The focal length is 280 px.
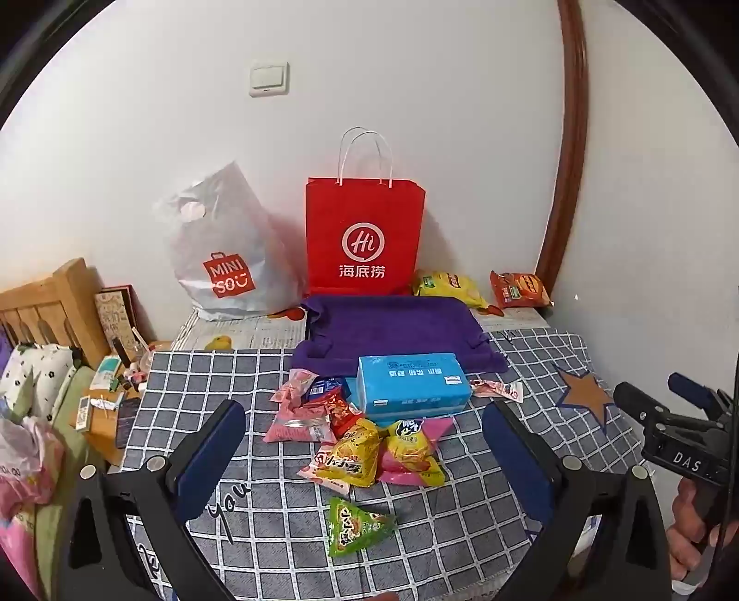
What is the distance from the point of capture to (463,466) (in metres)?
0.320

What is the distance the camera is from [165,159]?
46.8 cm

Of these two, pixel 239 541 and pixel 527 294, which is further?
pixel 527 294

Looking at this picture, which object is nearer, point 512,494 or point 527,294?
point 512,494

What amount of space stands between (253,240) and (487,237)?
583mm

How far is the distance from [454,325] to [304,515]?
1.486 feet

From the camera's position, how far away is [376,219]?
0.517 m

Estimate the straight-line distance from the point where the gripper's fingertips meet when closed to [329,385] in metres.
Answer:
0.293

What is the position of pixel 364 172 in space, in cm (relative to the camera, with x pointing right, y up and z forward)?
(0.1, 33.2, 57.5)

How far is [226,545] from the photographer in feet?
0.701

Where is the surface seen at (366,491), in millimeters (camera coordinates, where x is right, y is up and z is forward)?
(2, -201, 293)

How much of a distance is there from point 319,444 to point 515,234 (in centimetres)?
72.4

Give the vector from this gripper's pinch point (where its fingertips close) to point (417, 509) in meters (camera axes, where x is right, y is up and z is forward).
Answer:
(0.062, -0.185, 0.146)

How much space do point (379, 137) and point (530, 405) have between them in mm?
613

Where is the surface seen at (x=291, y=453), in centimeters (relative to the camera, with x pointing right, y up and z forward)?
(-9.5, -17.2, 33.5)

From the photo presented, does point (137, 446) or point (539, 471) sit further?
point (137, 446)

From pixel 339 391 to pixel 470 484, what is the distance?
0.220 m

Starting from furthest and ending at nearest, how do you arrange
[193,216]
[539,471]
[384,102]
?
[384,102] > [193,216] > [539,471]

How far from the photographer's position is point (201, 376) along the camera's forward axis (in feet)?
1.366

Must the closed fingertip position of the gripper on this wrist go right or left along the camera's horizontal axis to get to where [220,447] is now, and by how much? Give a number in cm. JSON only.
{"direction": "left", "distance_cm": 4.9}

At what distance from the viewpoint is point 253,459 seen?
1.038 feet

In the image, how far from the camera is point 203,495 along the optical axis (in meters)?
0.066

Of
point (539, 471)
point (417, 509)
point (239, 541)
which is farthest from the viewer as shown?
point (417, 509)

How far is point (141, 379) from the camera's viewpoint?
0.578 metres

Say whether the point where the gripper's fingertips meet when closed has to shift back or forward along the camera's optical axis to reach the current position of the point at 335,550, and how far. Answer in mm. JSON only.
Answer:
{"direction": "forward", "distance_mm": 96}

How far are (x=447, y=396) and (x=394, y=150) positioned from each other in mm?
520

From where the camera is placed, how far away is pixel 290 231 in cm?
62.7
